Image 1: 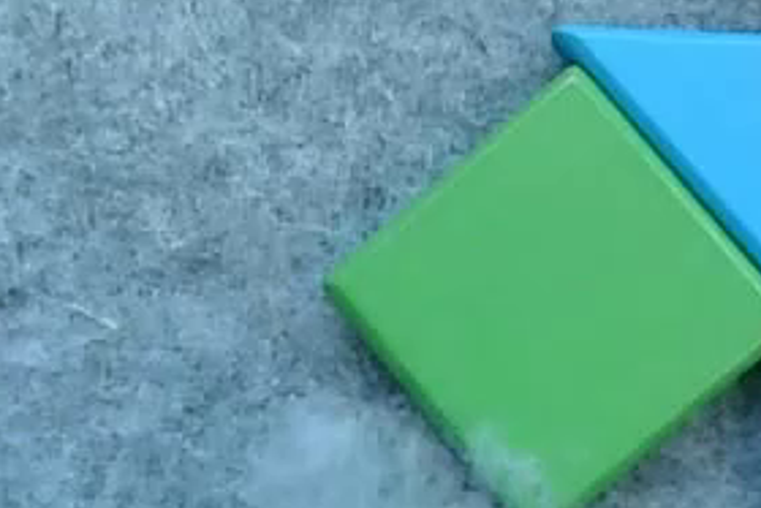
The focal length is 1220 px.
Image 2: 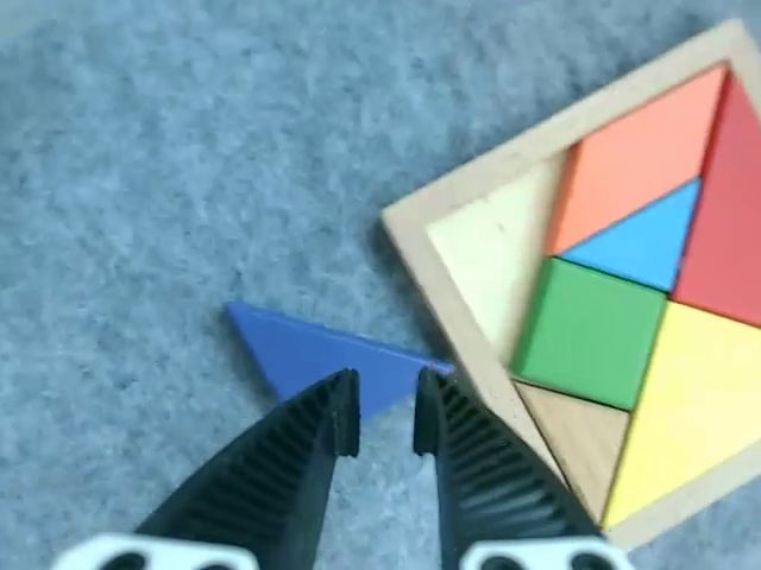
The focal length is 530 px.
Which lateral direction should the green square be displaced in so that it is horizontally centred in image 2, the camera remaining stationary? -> left
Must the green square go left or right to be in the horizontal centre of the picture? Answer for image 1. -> left
